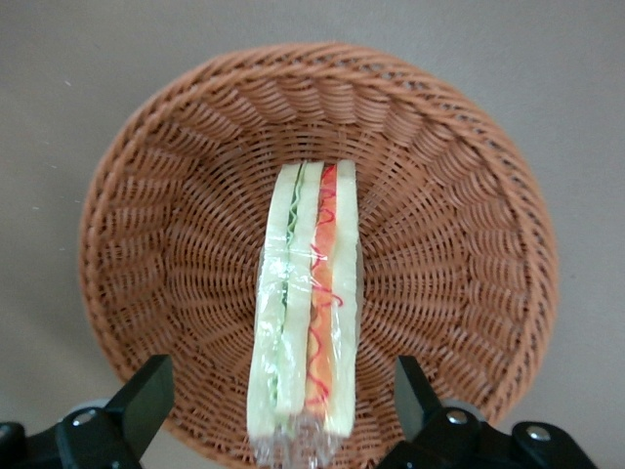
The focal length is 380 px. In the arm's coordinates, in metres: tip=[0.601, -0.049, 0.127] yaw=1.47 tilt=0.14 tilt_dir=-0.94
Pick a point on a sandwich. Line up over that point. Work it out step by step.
Sandwich: pixel (304, 312)
Spot straight below the gripper: (291, 345)
Gap right in the picture ≈ 0.004 m
Gap up in the picture ≈ 0.011 m
Picture right, in the arm's axes = (cos(yaw), sin(yaw)) = (cos(1.47), sin(1.47)) = (0.101, 0.995)
Picture up, in the arm's axes = (-sin(yaw), cos(yaw)) = (-0.995, 0.101)
Move = gap right · picture right + gap up · picture up = 0.004 · (0.101, 0.995) + 0.011 · (-0.995, 0.101) = (-0.011, 0.005) m
Target = tip + move = (0.601, -0.049) + (-0.011, 0.005) = (0.590, -0.044) m
Distance to move = √((-0.011)² + 0.005²) = 0.012 m
Already lined up (within 0.02 m)? 0.012 < 0.02, so yes
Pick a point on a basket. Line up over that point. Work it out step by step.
Basket: pixel (176, 245)
Spot straight below the gripper: (291, 345)
Gap right in the picture ≈ -0.102 m
Gap up in the picture ≈ 0.018 m
Picture right, in the arm's axes = (cos(yaw), sin(yaw)) = (cos(1.47), sin(1.47)) = (0.101, 0.995)
Picture up, in the arm's axes = (-sin(yaw), cos(yaw)) = (-0.995, 0.101)
Move = gap right · picture right + gap up · picture up = -0.102 · (0.101, 0.995) + 0.018 · (-0.995, 0.101) = (-0.028, -0.100) m
Target = tip + move = (0.601, -0.049) + (-0.028, -0.100) = (0.573, -0.149) m
Distance to move = √((-0.028)² + (-0.100)²) = 0.104 m
Already lined up (within 0.02 m)? 0.104 ≥ 0.02, so no
